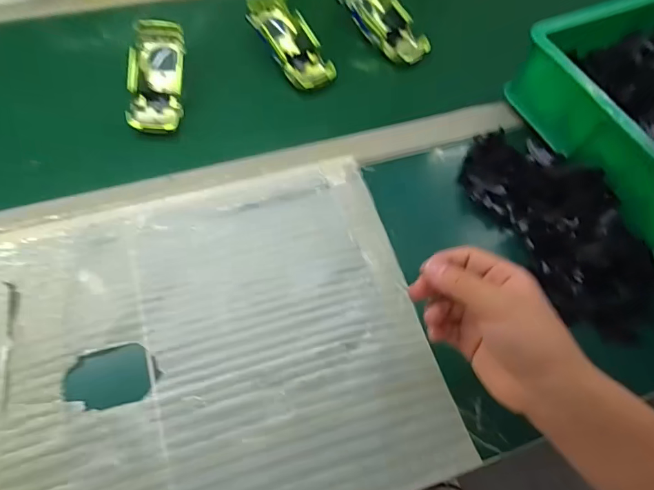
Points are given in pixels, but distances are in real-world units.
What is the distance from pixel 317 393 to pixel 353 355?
43mm

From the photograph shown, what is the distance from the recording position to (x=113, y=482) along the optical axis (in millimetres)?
272

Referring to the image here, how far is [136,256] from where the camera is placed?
365 mm

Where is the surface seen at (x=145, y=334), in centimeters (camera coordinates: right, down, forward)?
(-15.3, 7.6, 33.2)

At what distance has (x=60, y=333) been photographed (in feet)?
1.050

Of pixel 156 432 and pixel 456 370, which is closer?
pixel 156 432

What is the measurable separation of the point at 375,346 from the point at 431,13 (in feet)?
2.092

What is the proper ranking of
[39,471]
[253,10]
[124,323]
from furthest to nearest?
[253,10] > [124,323] > [39,471]

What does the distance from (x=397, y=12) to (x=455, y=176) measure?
0.824 ft

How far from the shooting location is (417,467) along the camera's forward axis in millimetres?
297

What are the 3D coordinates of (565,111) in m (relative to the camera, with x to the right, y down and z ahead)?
(0.243, -0.135, 0.436)

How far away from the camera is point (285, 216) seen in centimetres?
40.6

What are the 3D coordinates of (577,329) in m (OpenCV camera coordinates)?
(0.226, 0.077, 0.374)

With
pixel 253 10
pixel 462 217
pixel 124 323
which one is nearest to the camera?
pixel 124 323

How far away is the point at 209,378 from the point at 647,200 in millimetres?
420

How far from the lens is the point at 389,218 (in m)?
0.444

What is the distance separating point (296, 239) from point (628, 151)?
12.30 inches

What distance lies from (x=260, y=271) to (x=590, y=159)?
1.153 feet

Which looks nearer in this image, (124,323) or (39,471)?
(39,471)

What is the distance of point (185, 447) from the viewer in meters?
0.292

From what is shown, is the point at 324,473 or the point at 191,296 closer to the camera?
the point at 324,473

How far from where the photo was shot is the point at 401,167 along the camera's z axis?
0.458 meters

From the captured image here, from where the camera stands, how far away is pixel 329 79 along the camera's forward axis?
0.504 metres
